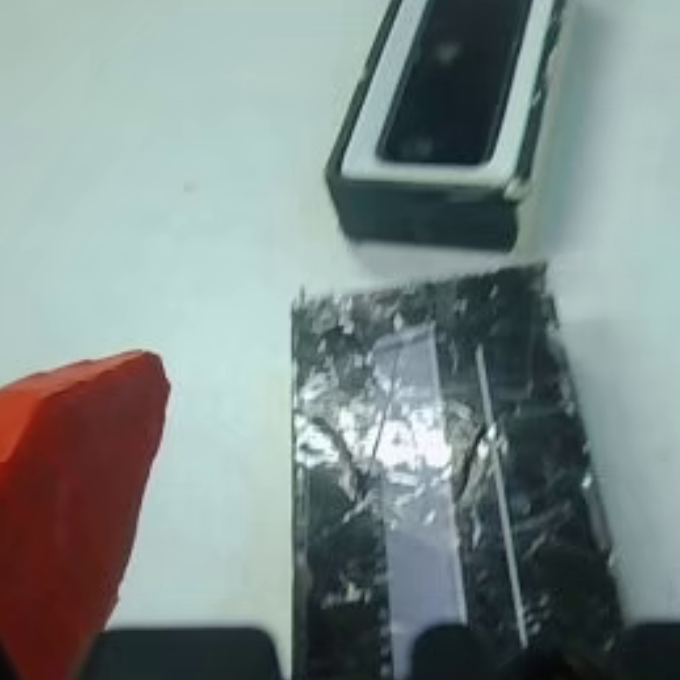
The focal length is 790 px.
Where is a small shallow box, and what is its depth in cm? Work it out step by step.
Location: (442, 129)
Edges: (366, 63), (552, 100)
Span in pixels = √((552 - 366)² + (100 - 63)²) = 190 px
Actual span ≈ 4.9 cm
Depth = focal length × actual span / span in pixels = 790 × 4.9 / 190 = 20.4 cm
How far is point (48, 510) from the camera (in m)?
0.09
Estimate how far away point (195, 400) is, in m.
0.19
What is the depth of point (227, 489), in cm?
17.7
